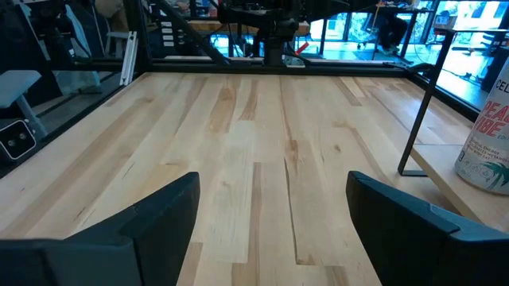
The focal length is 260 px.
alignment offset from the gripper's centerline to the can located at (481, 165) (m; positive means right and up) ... (0.211, -0.053)
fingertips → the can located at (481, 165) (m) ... 0.253
